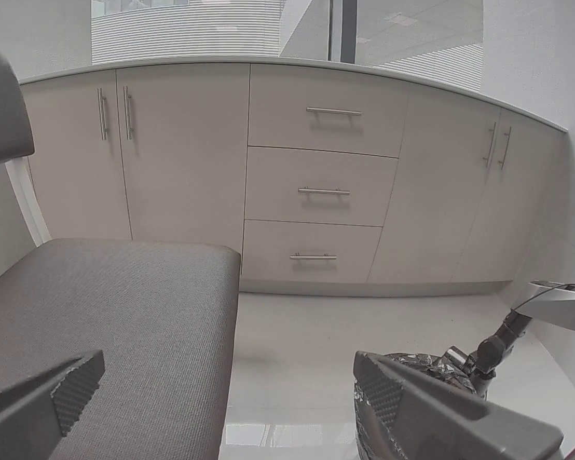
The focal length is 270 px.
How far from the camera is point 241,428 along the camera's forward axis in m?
0.550

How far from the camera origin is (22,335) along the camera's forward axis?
0.626ft

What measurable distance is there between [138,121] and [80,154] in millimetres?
222

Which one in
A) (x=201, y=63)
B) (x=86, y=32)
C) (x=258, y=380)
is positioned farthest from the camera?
(x=86, y=32)

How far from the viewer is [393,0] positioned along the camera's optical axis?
0.949 metres

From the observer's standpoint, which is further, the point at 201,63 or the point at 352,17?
the point at 352,17

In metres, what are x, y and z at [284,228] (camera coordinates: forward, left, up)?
(0.837, 0.010, 0.005)

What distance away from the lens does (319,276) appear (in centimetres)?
93.9

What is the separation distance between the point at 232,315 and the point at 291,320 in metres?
0.618

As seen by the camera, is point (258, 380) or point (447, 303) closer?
point (258, 380)

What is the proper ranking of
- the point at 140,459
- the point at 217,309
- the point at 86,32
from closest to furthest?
the point at 140,459 → the point at 217,309 → the point at 86,32

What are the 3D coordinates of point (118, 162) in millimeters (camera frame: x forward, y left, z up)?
(666, 484, 199)

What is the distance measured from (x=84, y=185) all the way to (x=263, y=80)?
2.057 feet

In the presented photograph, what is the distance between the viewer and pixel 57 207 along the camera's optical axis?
690 millimetres

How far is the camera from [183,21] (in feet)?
3.029

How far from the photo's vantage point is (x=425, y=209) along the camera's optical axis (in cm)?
86.9

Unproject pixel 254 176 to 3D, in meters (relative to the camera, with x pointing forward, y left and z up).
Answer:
(0.750, 0.092, 0.152)

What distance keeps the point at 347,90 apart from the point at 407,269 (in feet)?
2.123

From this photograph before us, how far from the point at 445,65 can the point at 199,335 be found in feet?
4.880

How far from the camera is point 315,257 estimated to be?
35.18 inches

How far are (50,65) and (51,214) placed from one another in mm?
591

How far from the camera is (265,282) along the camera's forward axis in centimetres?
97.9
